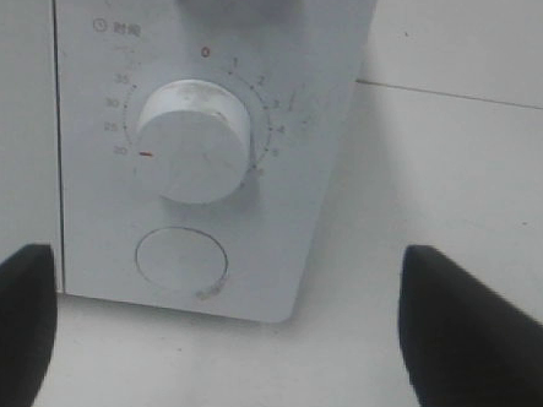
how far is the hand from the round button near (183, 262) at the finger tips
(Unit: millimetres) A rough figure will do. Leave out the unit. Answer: 122
